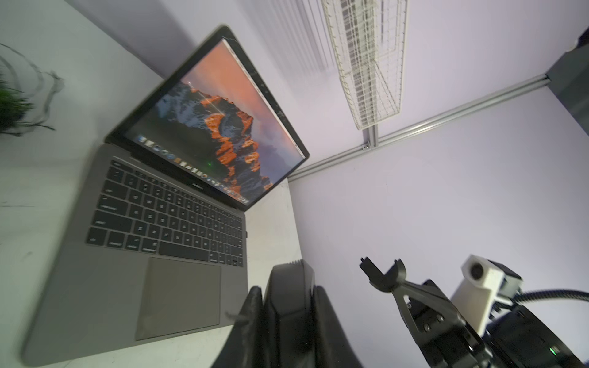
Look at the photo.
[request] How far off is pixel (483,27) from whoever took this picture? Give it in inches.
[reply] 18.9 inches
[request] Looking at this photo, what's the depth of pixel (290,72)? Give it in inches.
[reply] 19.4 inches
[request] Looking at this photo, what's the depth of pixel (204,81)? Give it in inches.
[reply] 10.7 inches
[request] In this photo, does pixel (481,344) lie less than 6 inches from the point the shot was taken from?
[reply] no
[request] How far does pixel (63,201) lie from the point of view of this shot? Give it in inches.
[reply] 8.4 inches
[request] How far is pixel (204,81) from pixel (63,201)? Give it in inches.
[reply] 7.8 inches
[request] Estimate the distance from the camera to pixel (488,52). Give it in inches.
[reply] 21.7 inches
[request] Using depth, how far is pixel (312,105) from pixel (483,27)? Give it in inches.
[reply] 16.8 inches
